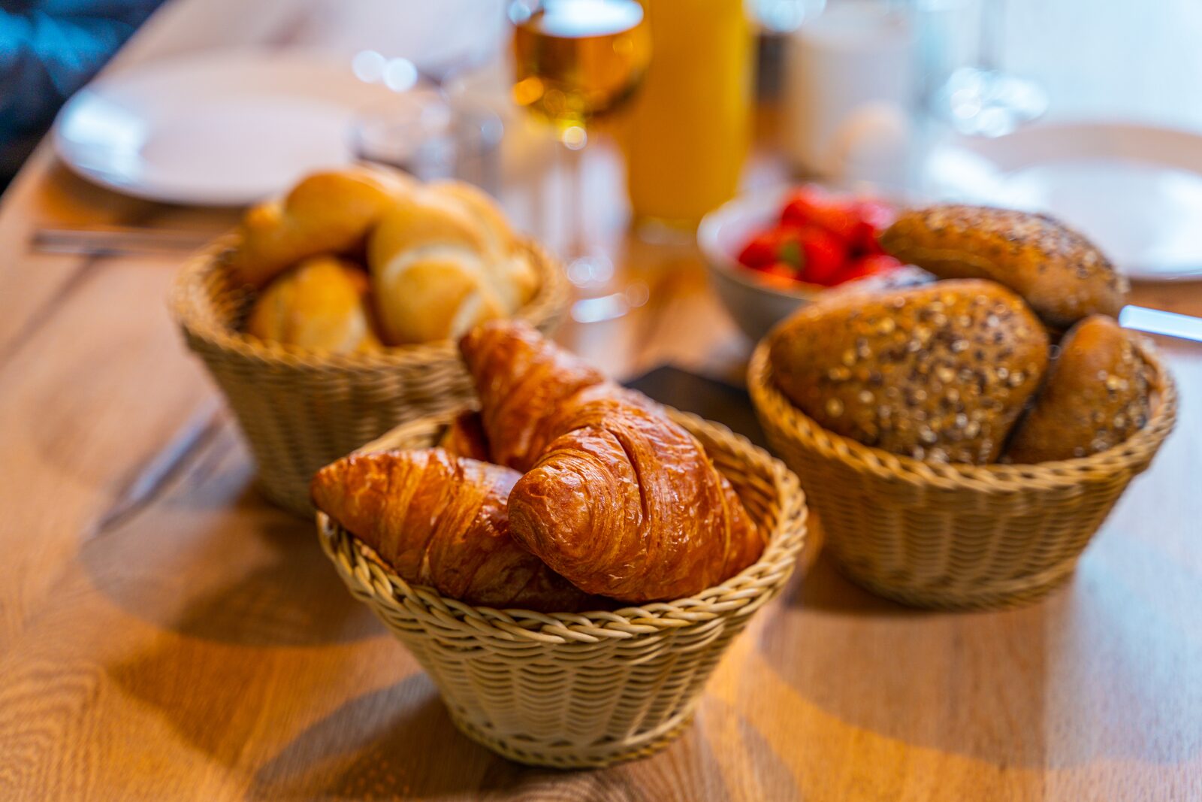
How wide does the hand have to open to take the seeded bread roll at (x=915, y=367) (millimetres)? roughly 76 mm
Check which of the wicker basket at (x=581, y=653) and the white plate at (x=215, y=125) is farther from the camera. the white plate
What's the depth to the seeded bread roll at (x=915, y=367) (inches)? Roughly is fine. About 32 in.
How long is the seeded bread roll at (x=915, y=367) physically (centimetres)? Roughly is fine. I'd put the seeded bread roll at (x=915, y=367) at 12 cm.
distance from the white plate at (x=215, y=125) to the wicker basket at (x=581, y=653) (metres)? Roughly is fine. About 0.72 m apart.
